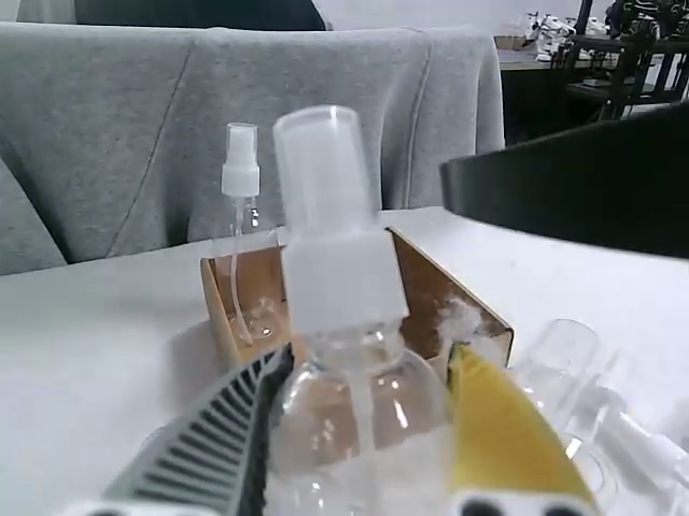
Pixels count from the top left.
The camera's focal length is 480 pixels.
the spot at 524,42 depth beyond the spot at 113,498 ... 2261 millimetres.
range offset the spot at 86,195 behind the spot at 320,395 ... 282 millimetres.
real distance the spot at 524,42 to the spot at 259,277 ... 2445 millimetres.
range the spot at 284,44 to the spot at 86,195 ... 207 millimetres.
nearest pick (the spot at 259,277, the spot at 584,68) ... The spot at 259,277.
